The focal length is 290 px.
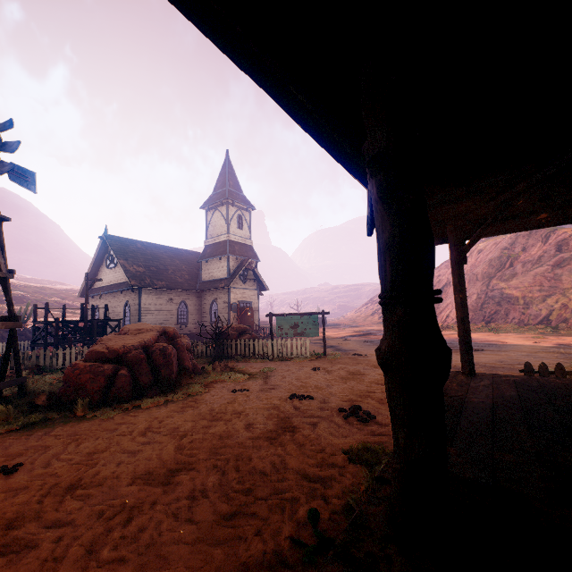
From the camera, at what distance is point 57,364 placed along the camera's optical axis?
1475 cm

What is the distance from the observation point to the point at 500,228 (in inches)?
197

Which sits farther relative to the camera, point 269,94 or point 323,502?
point 323,502

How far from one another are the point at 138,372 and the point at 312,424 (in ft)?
16.6

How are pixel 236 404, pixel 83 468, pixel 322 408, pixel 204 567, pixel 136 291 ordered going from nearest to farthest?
1. pixel 204 567
2. pixel 83 468
3. pixel 322 408
4. pixel 236 404
5. pixel 136 291

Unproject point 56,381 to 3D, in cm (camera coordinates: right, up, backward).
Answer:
(-856, -355, -1068)

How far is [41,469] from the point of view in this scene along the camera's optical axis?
13.8 ft

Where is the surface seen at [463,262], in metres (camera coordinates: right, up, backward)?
(3.07, 0.41, -4.95)

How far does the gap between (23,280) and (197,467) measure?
308 ft

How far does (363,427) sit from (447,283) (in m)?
51.3

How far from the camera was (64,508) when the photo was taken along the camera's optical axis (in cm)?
330

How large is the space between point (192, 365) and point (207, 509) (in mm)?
7901

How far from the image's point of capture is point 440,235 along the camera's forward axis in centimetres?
533

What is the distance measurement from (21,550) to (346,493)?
3.28 meters

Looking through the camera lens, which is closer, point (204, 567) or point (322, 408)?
point (204, 567)

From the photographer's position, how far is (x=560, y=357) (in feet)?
37.7

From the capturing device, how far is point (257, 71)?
1853 mm

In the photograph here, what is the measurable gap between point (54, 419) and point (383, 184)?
27.2 feet

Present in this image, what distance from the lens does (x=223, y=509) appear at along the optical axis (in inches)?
124

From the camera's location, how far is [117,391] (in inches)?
285

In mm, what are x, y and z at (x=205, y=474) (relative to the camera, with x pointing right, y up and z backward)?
(-1106, -2572, -3910)

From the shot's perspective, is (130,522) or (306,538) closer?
(306,538)

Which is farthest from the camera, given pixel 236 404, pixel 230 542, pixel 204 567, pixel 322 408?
pixel 236 404
